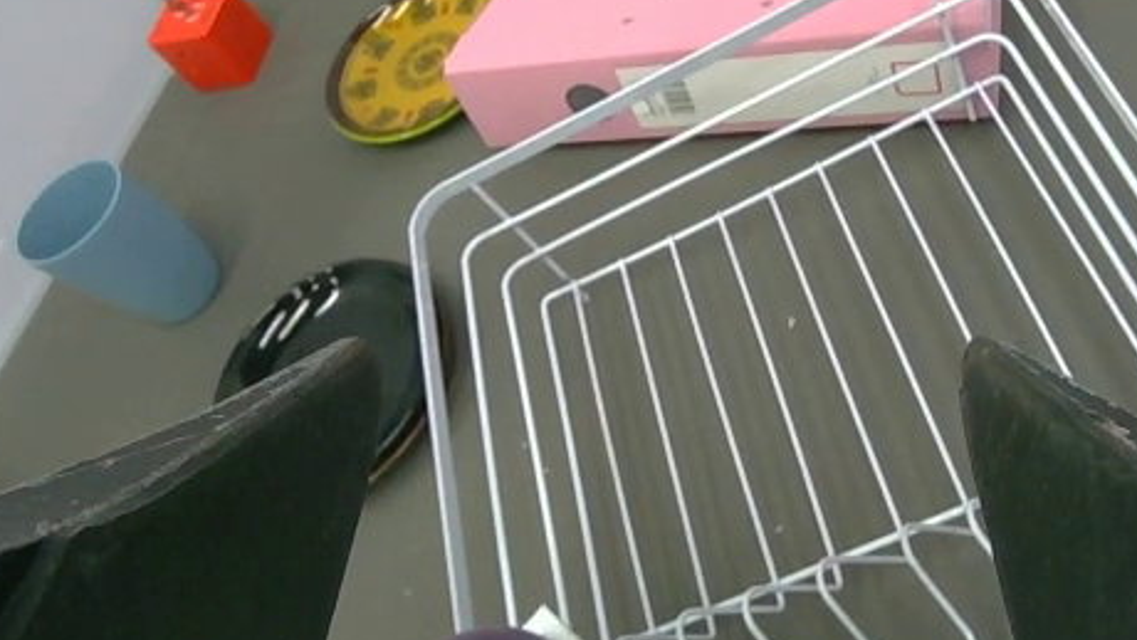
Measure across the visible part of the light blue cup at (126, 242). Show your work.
Actual span ~ 7.0 cm
Opposite edges: (91, 292), (159, 197)
Span in the image = sqrt((159 - 91)**2 + (292 - 197)**2) = 117 px
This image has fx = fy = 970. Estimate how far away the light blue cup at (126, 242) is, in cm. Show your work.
Distance = focal length * actual span / span in the image = 970 * 7.0 / 117 = 58.0 cm
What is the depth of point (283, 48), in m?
0.796
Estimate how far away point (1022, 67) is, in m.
0.516
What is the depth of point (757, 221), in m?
0.540
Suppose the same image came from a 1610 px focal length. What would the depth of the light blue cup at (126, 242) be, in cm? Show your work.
Distance = focal length * actual span / span in the image = 1610 * 7.0 / 117 = 96.3 cm
